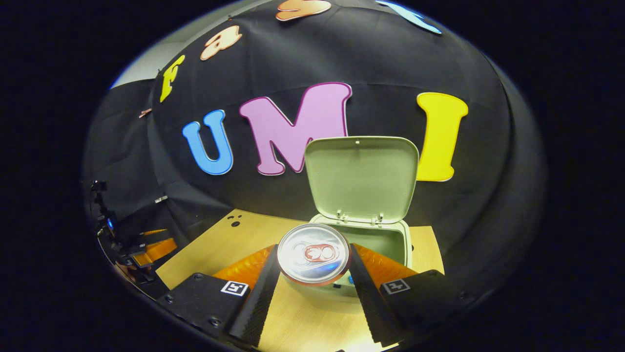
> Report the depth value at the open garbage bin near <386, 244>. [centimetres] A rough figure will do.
32 centimetres
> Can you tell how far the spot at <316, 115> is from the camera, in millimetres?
372 millimetres
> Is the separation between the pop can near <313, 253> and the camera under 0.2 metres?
Yes
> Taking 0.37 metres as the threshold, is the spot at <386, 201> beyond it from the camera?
No
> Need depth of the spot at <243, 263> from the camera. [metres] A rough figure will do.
0.10 metres
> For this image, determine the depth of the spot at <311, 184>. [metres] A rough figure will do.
0.30 metres
